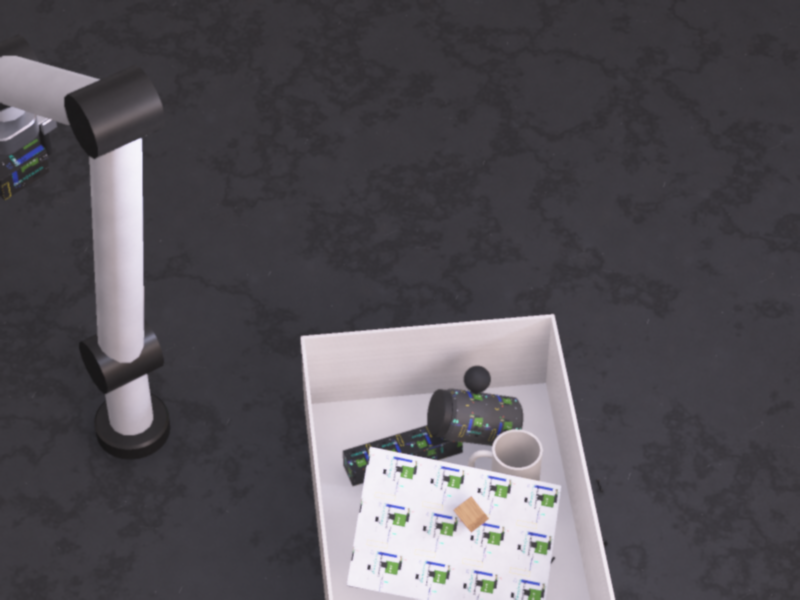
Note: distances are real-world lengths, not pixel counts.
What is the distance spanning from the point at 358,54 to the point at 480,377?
930 millimetres

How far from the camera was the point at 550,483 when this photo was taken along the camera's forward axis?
329.2 cm

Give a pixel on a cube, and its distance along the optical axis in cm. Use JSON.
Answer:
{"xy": [471, 514], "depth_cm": 308.2}

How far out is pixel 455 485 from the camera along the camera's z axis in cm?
313.5

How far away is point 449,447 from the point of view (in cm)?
330.5

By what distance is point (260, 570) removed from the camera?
3189mm

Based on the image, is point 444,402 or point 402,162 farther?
point 402,162

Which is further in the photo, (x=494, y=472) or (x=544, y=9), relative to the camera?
(x=544, y=9)

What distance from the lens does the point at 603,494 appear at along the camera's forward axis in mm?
3282

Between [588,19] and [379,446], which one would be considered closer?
[379,446]

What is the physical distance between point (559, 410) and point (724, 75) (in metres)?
0.920

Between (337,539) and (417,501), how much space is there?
175 millimetres

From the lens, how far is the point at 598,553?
3035mm

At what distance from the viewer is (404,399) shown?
11.158 feet

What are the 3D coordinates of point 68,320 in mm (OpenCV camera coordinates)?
(-556, 34, 3514)

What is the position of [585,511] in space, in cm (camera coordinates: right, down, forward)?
(27.6, 31.5, 312.2)

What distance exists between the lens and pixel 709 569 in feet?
10.470

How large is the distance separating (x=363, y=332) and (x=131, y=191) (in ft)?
1.938

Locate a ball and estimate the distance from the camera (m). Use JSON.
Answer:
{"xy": [477, 379], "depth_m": 3.246}
